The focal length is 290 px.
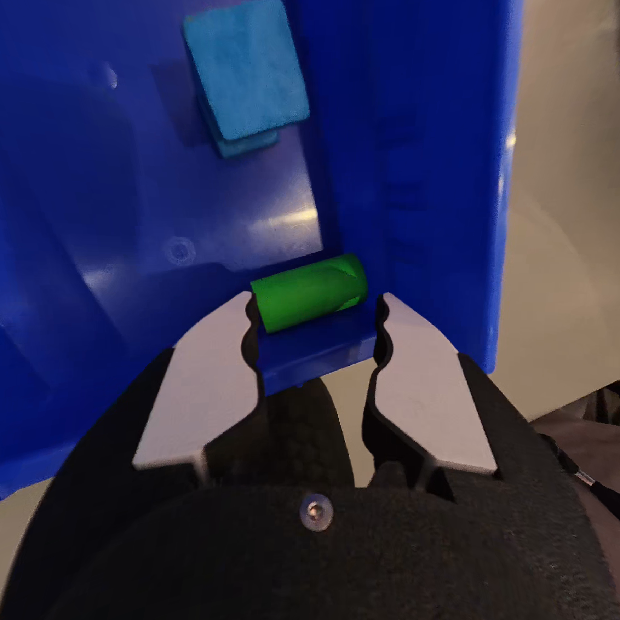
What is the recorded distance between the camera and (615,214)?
23.0 cm

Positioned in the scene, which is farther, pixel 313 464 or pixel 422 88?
pixel 313 464

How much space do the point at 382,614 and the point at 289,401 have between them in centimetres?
15.5

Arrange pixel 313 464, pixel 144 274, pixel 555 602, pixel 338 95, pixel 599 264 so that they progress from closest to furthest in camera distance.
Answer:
pixel 555 602
pixel 338 95
pixel 144 274
pixel 313 464
pixel 599 264

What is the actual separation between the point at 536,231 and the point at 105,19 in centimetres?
28.1

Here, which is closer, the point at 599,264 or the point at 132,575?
the point at 132,575

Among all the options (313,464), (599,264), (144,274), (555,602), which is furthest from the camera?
(599,264)

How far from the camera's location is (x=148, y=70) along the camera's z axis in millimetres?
127

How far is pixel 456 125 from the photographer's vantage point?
0.271 ft

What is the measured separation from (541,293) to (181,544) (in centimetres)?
30.1

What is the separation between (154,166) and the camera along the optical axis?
0.459 feet

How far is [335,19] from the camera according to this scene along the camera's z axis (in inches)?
4.45

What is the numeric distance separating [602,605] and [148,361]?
19.3 centimetres

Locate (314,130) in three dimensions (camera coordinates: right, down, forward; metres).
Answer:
(0.003, -0.095, 0.152)

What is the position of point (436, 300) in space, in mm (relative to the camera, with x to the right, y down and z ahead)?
(53, -4, 117)

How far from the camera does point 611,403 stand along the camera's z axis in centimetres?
151.3

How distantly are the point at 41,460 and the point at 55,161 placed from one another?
0.430 ft

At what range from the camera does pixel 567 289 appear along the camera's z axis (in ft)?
0.812

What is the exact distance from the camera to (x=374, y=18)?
96mm

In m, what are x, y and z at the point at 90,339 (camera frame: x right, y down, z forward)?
(-0.119, 0.017, 0.160)

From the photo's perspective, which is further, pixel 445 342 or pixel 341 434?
pixel 341 434

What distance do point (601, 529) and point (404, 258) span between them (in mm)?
369

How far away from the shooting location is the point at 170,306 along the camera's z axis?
165mm
